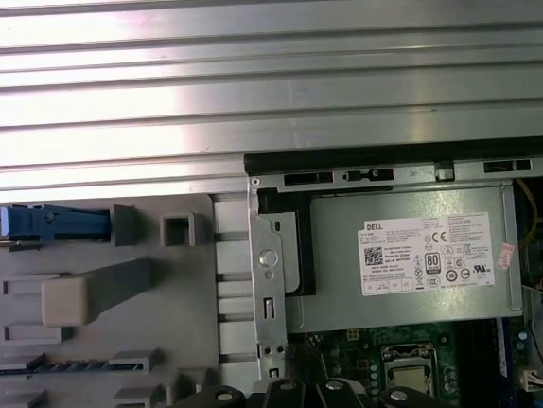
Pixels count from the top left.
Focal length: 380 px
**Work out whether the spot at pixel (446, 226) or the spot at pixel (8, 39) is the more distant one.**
The spot at pixel (8, 39).

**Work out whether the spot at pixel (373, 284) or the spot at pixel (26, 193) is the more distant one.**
The spot at pixel (26, 193).

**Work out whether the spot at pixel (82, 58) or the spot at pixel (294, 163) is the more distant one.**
The spot at pixel (82, 58).

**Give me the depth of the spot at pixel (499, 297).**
Approximately 20.9 centimetres.

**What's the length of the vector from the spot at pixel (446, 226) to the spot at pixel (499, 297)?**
Approximately 5.1 centimetres.

